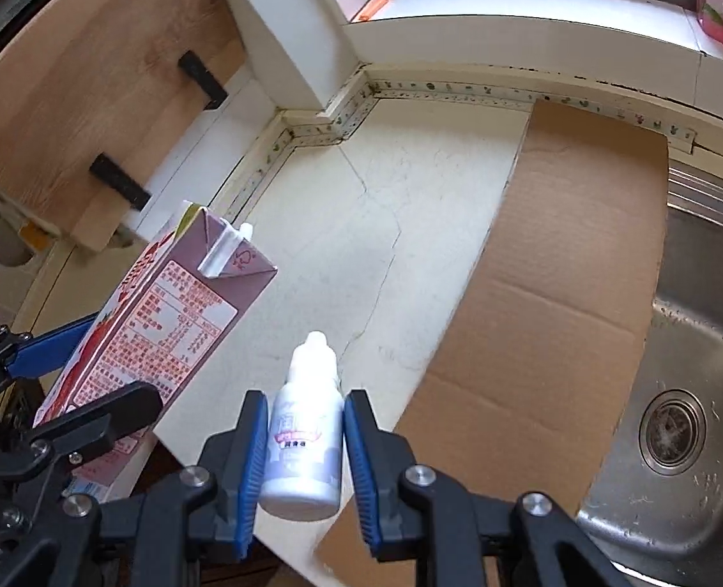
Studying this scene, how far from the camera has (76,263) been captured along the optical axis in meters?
0.68

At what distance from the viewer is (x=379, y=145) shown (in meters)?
0.46

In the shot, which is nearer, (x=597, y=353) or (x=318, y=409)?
(x=318, y=409)

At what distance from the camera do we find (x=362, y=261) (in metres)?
0.39

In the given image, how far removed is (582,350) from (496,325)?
0.248 ft

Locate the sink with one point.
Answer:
(719, 371)

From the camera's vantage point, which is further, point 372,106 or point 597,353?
point 372,106

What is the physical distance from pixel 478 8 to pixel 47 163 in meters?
0.46

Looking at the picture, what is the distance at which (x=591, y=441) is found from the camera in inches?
9.35

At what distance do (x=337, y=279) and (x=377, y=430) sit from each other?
30.1 cm

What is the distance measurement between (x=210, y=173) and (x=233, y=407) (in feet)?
0.96

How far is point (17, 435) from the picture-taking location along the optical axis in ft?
1.59

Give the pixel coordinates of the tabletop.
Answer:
[368, 255]

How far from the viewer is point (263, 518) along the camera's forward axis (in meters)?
0.31

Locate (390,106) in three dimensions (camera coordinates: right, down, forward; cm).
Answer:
(4.5, -24.9, 48.4)

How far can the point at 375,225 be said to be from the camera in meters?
0.41

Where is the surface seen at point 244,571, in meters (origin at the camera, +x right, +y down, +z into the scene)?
(-0.266, 0.703, 0.774)

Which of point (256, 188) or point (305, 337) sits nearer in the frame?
point (305, 337)

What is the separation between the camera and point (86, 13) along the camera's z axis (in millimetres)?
196

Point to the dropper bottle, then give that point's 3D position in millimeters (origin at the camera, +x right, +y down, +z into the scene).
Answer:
[304,454], at (-14, 41, 94)
